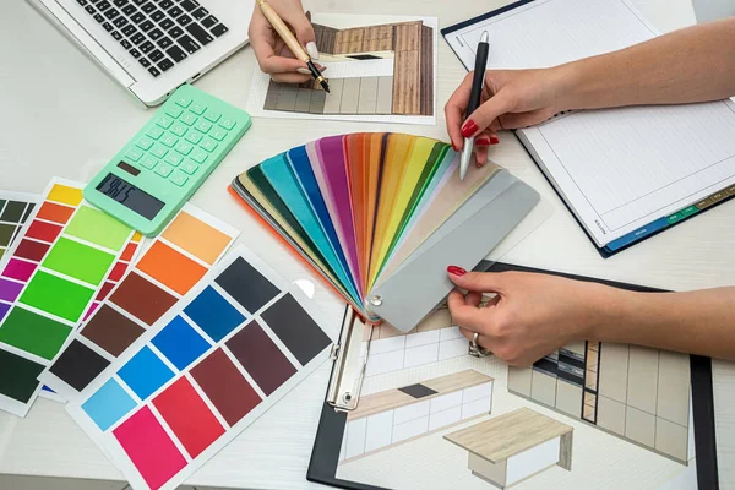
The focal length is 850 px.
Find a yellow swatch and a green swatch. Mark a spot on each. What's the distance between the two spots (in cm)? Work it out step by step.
Yellow swatch: at (388, 191), depth ≈ 77.7 cm
Green swatch: at (56, 295), depth ≈ 76.3 cm
Difference across the image ≈ 31.4 cm
Depth difference = 77.7 − 76.3 = 1.4 cm
Straight-line distance = √(difference across the image² + depth difference²) = √(31.4² + 1.4²) = 31.4 cm
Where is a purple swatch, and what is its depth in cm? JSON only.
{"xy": [339, 196], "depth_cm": 77.8}
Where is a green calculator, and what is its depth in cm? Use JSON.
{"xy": [167, 159], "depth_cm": 81.7}
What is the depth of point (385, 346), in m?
0.731
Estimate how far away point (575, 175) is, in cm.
78.5
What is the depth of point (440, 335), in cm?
73.4
